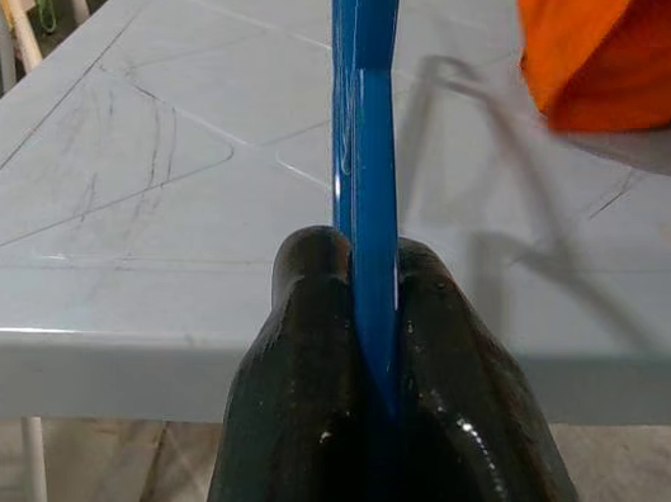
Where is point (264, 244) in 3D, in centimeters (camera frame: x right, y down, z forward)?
(-2.4, -0.2, 17.4)

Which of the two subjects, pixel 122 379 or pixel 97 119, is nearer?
pixel 122 379

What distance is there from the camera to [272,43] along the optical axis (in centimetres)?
31.6

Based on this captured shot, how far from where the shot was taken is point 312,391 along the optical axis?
0.190ft

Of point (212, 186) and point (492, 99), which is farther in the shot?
point (492, 99)

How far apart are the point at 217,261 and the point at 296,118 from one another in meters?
0.104

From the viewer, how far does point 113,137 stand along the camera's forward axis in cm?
22.0

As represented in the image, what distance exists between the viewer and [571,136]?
0.806 ft

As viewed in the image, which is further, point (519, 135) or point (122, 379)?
point (519, 135)

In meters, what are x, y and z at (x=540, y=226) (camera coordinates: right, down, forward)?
(0.076, -0.009, 0.191)

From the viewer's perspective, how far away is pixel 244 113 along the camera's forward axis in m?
0.244

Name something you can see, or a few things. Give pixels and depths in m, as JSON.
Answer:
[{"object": "blue bar", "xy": [365, 115], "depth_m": 0.084}]

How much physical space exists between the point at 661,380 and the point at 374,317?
0.121 metres

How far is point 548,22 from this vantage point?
0.239m

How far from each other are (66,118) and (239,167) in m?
0.090

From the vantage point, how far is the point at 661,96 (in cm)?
22.6

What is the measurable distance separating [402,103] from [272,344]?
0.219 meters

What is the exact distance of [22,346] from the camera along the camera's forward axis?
139 mm
